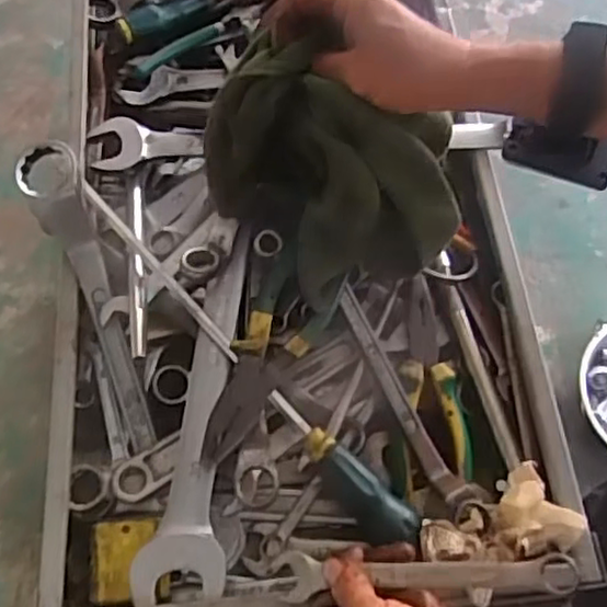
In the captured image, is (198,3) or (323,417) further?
(198,3)

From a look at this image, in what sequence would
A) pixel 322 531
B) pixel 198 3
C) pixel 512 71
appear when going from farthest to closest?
pixel 198 3, pixel 322 531, pixel 512 71

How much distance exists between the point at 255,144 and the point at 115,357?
0.640 ft

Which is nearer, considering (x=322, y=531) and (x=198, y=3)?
(x=322, y=531)

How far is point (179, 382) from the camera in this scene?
57.1cm

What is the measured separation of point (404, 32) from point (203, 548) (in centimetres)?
34.7

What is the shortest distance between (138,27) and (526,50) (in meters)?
0.380

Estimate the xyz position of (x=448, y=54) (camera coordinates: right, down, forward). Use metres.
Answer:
(0.085, -0.147, 0.419)

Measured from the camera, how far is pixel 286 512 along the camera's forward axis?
0.526 m

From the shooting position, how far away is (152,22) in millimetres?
648

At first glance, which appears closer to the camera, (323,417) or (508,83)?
(508,83)

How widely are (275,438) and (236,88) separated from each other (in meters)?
0.249

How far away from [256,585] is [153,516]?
8.4 centimetres

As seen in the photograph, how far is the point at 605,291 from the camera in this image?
4.518 feet

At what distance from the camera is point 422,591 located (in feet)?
1.472

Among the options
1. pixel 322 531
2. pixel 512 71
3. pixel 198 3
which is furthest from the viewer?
pixel 198 3

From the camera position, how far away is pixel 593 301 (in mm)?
1376

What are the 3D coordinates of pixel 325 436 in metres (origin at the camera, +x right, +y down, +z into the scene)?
(0.015, 0.090, 0.511)

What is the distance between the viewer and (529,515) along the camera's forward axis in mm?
473

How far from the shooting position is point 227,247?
0.541 m

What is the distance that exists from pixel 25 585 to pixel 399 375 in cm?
94.1

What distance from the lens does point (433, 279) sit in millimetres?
566

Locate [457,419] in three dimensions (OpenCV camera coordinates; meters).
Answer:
(0.109, 0.080, 0.528)
